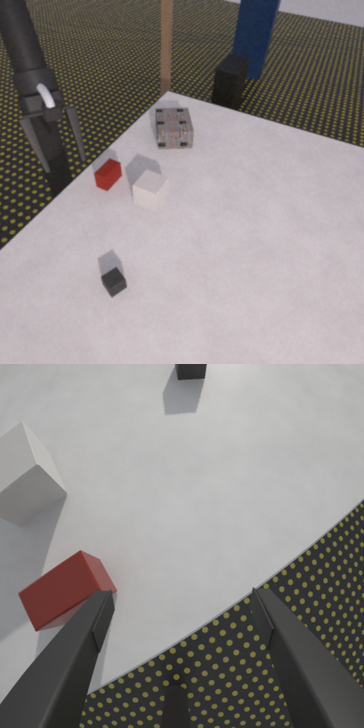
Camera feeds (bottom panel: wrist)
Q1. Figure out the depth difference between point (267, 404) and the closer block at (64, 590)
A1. ~0.084 m

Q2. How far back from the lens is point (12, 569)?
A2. ~0.191 m

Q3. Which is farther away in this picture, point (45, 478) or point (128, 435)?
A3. point (128, 435)

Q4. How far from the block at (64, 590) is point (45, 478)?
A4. ~0.089 m

